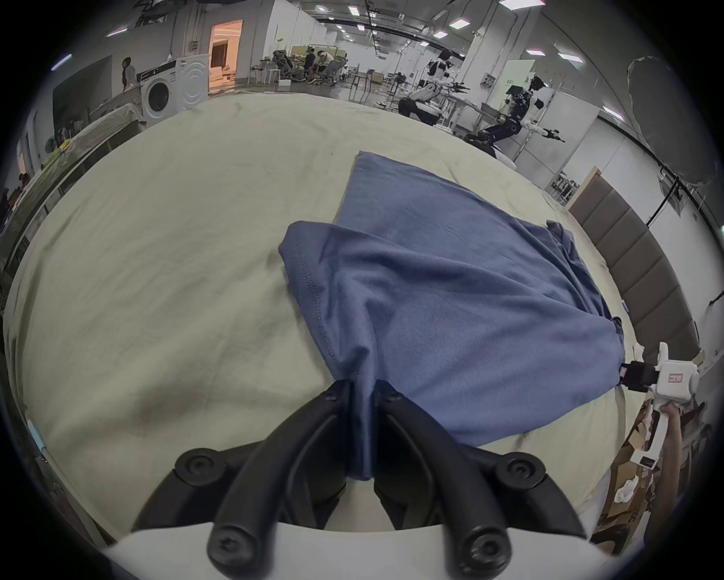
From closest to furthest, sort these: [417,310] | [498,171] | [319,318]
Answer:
1. [319,318]
2. [417,310]
3. [498,171]

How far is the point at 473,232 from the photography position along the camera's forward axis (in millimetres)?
232

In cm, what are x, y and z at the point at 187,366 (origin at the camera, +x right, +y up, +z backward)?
(-9.7, -4.2, -8.9)

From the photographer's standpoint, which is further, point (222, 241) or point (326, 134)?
point (326, 134)

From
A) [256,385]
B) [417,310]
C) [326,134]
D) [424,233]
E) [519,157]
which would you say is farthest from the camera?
[519,157]

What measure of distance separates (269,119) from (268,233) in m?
0.380

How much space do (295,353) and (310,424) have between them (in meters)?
0.051

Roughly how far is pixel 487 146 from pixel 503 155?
0.274 metres

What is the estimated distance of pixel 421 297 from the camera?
0.151m

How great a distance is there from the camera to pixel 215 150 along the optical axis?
0.715ft

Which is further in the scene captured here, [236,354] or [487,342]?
[487,342]

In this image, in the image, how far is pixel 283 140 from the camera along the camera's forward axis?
0.863 feet

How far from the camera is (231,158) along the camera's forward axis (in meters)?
0.211

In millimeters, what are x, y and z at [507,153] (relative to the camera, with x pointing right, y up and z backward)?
(2454, 2312, -2569)

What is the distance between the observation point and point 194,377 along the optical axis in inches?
3.44

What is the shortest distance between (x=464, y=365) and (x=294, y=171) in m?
0.253

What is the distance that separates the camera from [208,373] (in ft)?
0.301

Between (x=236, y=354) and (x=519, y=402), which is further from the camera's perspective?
(x=519, y=402)

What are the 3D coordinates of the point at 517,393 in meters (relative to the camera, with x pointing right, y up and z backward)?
(0.122, -0.080, -0.127)

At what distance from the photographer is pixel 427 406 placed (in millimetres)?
111

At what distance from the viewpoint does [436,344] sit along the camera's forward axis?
0.133m

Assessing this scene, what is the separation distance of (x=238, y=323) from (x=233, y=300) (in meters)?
0.016

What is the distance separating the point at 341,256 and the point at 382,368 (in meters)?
0.080
